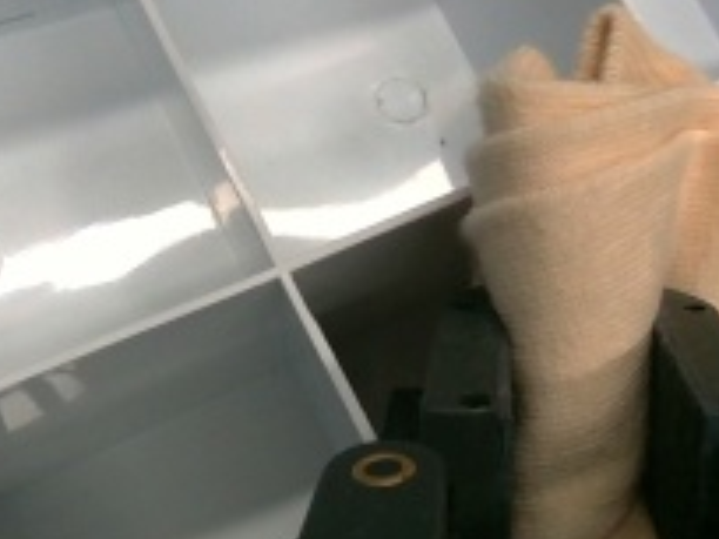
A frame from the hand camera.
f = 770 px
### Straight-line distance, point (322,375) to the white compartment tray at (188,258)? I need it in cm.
5.7

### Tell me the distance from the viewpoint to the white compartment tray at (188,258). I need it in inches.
5.9

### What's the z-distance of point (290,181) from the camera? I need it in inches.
6.1

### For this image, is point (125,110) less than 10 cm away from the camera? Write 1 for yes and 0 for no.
0

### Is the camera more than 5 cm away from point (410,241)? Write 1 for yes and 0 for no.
1

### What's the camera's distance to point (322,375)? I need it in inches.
4.0

